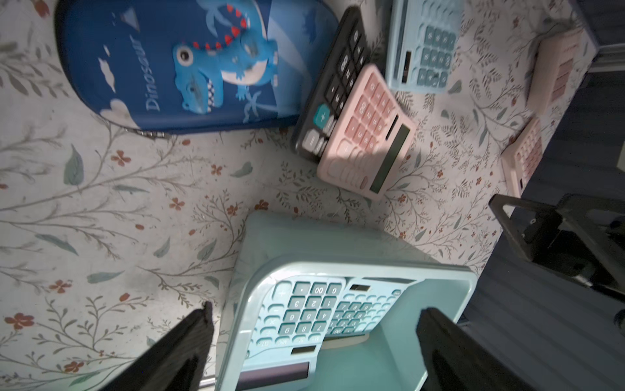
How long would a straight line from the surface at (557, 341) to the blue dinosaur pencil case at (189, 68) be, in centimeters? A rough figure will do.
88 centimetres
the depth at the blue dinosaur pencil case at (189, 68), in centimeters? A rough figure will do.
18 centimetres
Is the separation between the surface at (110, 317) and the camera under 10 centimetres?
no
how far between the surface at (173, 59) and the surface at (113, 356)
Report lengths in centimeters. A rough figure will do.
33 centimetres
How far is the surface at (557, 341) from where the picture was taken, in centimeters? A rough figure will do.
53 centimetres
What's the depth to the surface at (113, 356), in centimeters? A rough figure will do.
27 centimetres
